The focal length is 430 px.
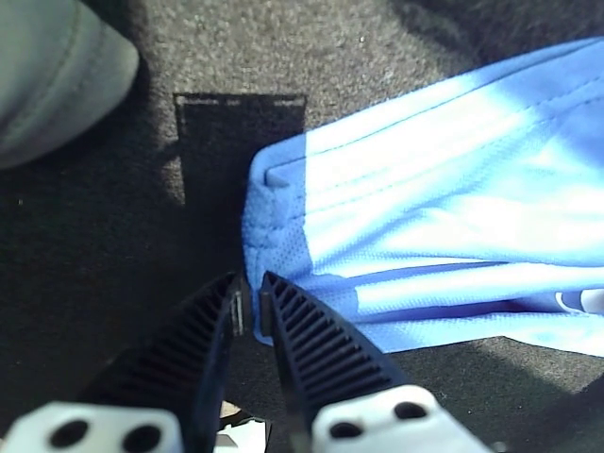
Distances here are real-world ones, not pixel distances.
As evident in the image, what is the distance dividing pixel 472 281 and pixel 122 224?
0.138 meters

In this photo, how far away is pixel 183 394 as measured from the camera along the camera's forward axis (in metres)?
0.085

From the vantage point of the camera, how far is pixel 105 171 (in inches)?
5.90

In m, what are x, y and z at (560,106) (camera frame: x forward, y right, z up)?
(0.140, 0.087, 0.037)

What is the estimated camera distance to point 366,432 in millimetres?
74

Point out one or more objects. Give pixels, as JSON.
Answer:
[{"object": "grey cloth", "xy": [47, 75]}]

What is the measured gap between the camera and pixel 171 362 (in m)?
0.093

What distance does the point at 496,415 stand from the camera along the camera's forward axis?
0.790ft

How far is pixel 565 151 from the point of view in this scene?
5.80 inches

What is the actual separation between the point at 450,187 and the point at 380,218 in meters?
0.027

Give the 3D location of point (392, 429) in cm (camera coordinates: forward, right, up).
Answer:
(7.4, 1.7, -3.6)

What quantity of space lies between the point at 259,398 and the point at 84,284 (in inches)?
4.51

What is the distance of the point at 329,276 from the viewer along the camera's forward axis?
0.535 feet

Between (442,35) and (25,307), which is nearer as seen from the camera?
(442,35)

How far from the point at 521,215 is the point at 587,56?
0.057 metres

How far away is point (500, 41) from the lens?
0.135m

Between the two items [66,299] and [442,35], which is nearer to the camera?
[442,35]
